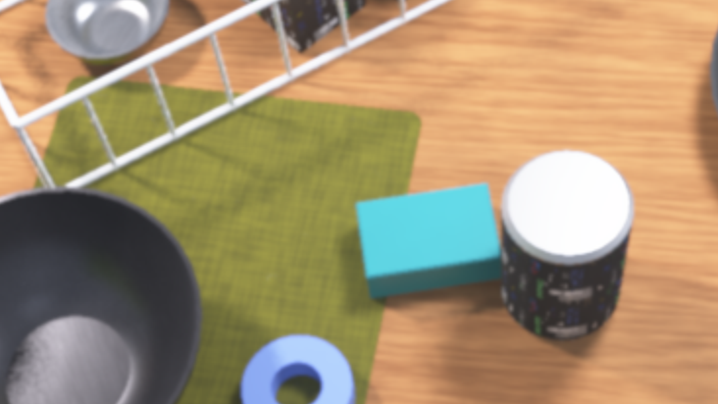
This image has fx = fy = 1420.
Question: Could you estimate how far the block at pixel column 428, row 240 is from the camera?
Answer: 88.7 cm

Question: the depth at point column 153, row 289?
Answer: 89.3 cm

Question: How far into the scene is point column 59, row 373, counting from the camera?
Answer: 89.2 cm

